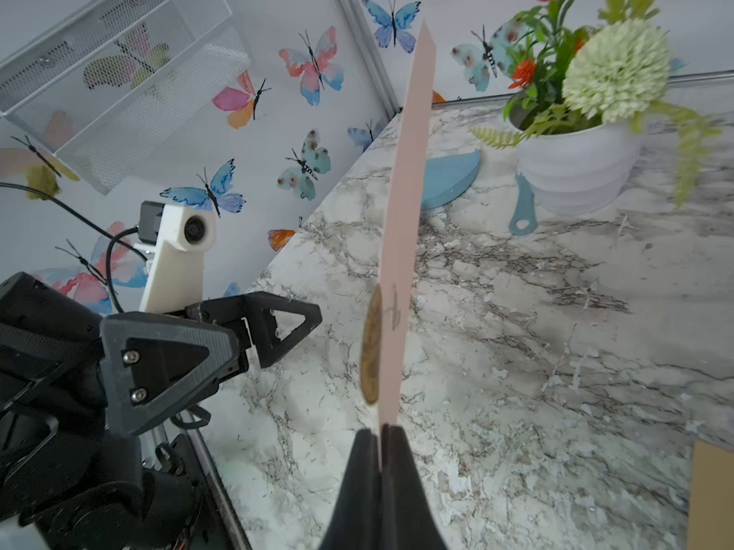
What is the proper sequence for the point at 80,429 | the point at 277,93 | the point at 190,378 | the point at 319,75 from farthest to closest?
1. the point at 319,75
2. the point at 277,93
3. the point at 80,429
4. the point at 190,378

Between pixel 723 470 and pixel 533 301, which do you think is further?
pixel 533 301

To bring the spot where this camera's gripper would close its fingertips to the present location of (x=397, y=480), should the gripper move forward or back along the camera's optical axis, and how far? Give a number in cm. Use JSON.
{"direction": "back", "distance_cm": 2.3}

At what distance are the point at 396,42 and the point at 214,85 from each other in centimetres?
42.4

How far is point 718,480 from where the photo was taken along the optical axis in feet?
0.651

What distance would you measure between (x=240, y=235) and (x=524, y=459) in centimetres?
59.9

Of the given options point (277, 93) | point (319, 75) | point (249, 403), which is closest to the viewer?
point (249, 403)

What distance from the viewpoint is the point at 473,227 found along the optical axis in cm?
42.2

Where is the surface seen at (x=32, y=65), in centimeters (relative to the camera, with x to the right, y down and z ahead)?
(-39.9, -23.3, 37.2)

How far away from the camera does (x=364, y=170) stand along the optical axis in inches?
25.70

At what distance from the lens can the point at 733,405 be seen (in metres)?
0.213

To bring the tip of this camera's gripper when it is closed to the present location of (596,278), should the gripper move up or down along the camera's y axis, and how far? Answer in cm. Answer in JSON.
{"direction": "up", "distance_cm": 4.7}

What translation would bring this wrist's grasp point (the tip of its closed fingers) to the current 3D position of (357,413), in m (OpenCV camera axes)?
(-0.012, 0.095, 0.252)

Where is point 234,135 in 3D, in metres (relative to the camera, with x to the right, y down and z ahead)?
(-0.254, -0.249, 0.593)

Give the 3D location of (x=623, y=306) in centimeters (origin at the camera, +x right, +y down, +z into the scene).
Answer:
(23.7, 2.7, 28.1)

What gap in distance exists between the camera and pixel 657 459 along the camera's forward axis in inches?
8.53

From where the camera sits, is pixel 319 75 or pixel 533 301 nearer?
pixel 533 301

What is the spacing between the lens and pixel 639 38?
0.692ft

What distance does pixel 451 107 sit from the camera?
65.3cm

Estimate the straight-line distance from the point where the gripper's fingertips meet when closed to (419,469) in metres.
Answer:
0.228

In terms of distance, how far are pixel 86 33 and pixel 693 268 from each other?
0.719 m

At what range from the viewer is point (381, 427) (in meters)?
0.092

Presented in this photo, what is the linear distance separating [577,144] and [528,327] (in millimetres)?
167

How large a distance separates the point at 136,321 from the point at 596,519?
32.0 cm

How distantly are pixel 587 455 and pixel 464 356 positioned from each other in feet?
0.400

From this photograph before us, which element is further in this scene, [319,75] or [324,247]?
[319,75]

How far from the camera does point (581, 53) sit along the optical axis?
0.753ft
